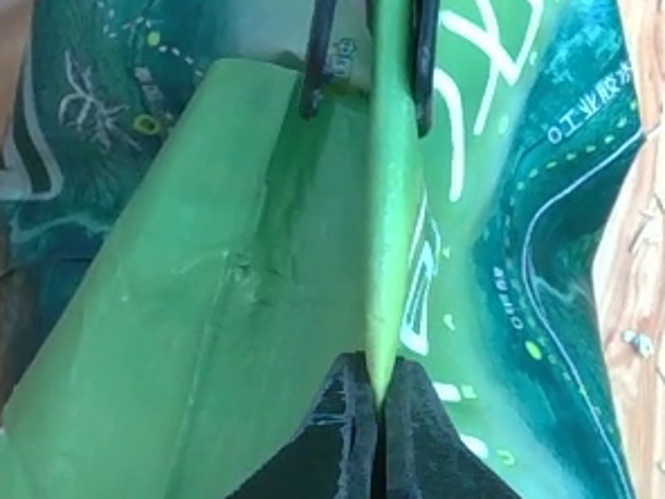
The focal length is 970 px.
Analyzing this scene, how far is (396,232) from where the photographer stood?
138 mm

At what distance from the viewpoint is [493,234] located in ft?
0.68

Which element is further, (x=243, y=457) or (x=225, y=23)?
(x=225, y=23)

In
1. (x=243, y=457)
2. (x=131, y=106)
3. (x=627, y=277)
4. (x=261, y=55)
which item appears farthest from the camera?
(x=627, y=277)

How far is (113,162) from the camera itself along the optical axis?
0.21 m

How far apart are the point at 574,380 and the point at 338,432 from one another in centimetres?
10.7

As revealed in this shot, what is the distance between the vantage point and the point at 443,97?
164 mm

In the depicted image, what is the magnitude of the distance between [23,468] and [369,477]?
0.09 meters

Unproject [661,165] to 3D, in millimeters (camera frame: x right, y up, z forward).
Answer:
(120, 31, 347)

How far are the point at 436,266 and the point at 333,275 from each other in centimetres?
2.6

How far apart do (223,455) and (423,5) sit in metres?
0.08

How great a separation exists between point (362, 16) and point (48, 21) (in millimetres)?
91

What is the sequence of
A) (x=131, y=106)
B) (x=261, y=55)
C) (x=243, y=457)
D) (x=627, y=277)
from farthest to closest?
(x=627, y=277)
(x=131, y=106)
(x=261, y=55)
(x=243, y=457)

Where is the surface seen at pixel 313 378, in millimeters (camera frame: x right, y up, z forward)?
(-3, -20, 153)

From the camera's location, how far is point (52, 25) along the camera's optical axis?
214 mm

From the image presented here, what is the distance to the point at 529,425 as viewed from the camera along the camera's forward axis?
0.600 ft

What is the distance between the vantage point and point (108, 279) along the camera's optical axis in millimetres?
174

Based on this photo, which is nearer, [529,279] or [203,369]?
[203,369]

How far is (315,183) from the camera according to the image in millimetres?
166

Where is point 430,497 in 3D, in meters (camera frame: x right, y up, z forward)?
(0.010, -0.024, 0.093)

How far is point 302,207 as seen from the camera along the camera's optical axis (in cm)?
16.8

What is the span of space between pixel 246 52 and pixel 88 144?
0.05 metres

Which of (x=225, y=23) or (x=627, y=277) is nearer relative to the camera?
(x=225, y=23)
